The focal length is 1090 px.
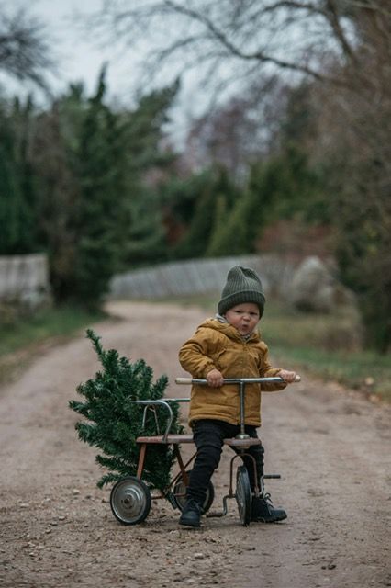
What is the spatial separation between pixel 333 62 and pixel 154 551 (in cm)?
1474

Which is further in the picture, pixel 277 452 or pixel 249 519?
pixel 277 452

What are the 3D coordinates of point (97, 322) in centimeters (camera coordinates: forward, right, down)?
(2836, -255, 73)

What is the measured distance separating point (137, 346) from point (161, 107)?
15203mm

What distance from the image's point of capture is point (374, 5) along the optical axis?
14180 millimetres

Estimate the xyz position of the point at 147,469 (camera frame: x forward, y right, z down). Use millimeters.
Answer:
(7020, -312, 1130)

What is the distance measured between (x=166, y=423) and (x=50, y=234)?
21.8 m

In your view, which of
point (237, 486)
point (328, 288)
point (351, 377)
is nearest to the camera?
point (237, 486)

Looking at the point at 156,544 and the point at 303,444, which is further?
the point at 303,444

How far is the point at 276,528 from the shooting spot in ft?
21.5

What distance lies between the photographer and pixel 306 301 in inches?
1320

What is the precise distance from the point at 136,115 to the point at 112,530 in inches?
1090

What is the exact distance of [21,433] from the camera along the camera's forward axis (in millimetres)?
10727

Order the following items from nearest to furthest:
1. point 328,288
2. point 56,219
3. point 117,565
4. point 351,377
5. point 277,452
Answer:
point 117,565 < point 277,452 < point 351,377 < point 56,219 < point 328,288

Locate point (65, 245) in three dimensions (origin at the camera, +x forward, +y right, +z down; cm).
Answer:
(2866, -343, -127)

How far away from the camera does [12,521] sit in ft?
22.7

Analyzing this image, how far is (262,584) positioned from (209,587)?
0.26 metres

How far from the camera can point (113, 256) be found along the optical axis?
29828mm

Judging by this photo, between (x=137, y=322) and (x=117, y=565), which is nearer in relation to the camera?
(x=117, y=565)

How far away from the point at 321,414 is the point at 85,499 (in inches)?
196

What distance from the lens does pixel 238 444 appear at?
21.5 feet

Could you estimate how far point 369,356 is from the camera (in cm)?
1991

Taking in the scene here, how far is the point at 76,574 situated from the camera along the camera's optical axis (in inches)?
216
